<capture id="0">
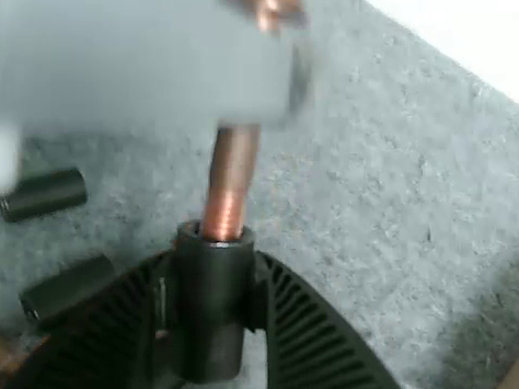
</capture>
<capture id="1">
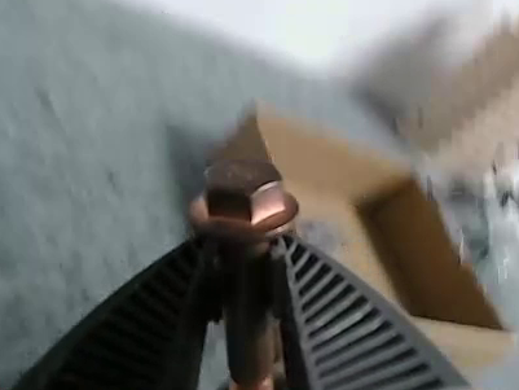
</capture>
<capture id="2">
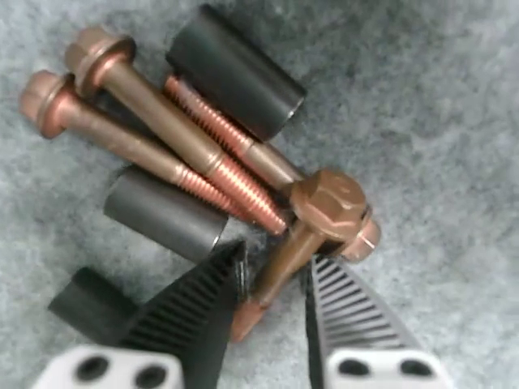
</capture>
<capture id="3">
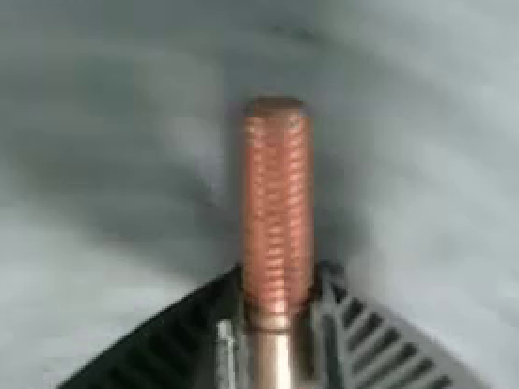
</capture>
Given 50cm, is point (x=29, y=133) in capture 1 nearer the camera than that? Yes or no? yes
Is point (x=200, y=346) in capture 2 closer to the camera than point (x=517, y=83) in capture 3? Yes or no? yes
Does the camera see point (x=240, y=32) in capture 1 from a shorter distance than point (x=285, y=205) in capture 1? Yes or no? no
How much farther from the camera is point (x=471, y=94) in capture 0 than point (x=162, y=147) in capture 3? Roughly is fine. 28cm
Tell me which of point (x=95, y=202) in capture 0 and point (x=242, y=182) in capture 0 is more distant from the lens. point (x=95, y=202) in capture 0
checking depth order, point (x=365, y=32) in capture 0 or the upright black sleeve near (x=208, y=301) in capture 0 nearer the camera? the upright black sleeve near (x=208, y=301) in capture 0
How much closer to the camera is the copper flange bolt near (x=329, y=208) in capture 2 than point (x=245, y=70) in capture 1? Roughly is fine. 40cm
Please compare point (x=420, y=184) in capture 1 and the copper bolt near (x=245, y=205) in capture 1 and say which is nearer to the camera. the copper bolt near (x=245, y=205) in capture 1
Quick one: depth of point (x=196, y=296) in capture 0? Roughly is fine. 12cm
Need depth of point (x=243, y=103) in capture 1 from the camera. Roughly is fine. 45cm
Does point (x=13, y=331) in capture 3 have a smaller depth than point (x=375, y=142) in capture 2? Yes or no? no
